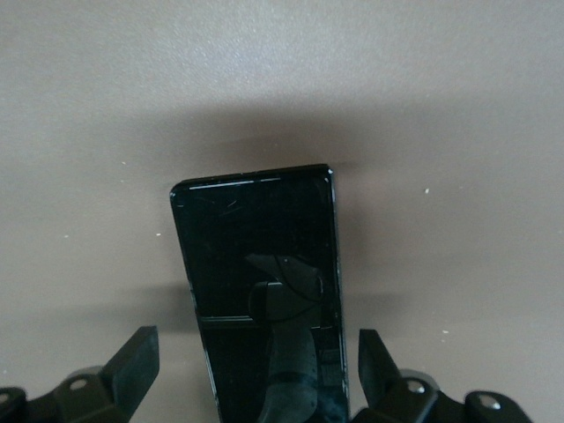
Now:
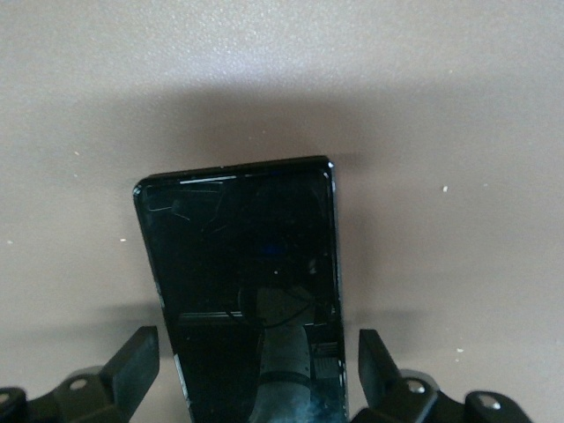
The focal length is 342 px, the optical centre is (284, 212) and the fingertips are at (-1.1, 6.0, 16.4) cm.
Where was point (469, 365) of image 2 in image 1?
[454, 345]
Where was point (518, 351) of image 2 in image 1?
[499, 332]
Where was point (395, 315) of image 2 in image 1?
[387, 299]
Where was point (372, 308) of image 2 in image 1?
[366, 293]
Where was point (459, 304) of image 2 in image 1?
[443, 290]
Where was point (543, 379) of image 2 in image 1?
[520, 359]
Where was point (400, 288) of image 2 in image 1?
[392, 275]
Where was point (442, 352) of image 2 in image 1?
[429, 333]
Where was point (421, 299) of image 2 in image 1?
[410, 285]
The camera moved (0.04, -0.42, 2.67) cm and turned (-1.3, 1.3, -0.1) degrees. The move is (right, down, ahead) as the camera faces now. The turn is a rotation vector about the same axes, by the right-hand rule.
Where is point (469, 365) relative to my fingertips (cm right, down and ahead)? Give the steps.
In image 1: (454, 345)
Lens distortion: small
With the camera's turn undone = (454, 345) rotated by (1.3, -1.3, 0.1) degrees = (443, 335)
Disparity in y = 335 - 365 = -30 px
Pixels from centre = 335 - 212 = 123 px
Depth = (focal length × move down - pixels from centre × move ahead) / disparity = (342 × (-0.42) - 123 × 2.67) / (-30) = (-143.64 - 328.41) / (-30) = -472.05 / (-30) = 15.7 cm
Right of the camera = (x - centre x) × depth / focal length = (469 - 284) × 15.7 / 342 = 8.5 cm
Down from the camera = (y - centre y) × depth / focal length = (365 - 212) × 15.7 / 342 = 7.0 cm
Offset = (right, down, depth) - fingertips = (8.5, 7.0, 15.7) - (-1.1, 6.0, 16.4) = (9.6, 1.0, -0.7) cm
Would closing now pinch that exact spot? no
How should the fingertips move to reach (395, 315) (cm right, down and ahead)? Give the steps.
In image 1: (387, 299)
Lens distortion: small
With the camera's turn undone = (387, 299) rotated by (1.3, -1.3, 0.1) degrees = (378, 290)
Disparity in y = 290 - 315 = -25 px
Pixels from centre = 290 - 212 = 78 px
Depth = (focal length × move down - pixels from centre × move ahead) / disparity = (342 × (-0.42) - 78 × 2.67) / (-25) = (-143.64 - 208.26) / (-25) = -351.9 / (-25) = 14.1 cm
Right of the camera = (x - centre x) × depth / focal length = (395 - 284) × 14.1 / 342 = 4.6 cm
Down from the camera = (y - centre y) × depth / focal length = (315 - 212) × 14.1 / 342 = 4.2 cm
Offset = (right, down, depth) - fingertips = (4.6, 4.2, 14.1) - (-1.1, 6.0, 16.4) = (5.7, -1.8, -2.3) cm
Would closing now pinch that exact spot? no
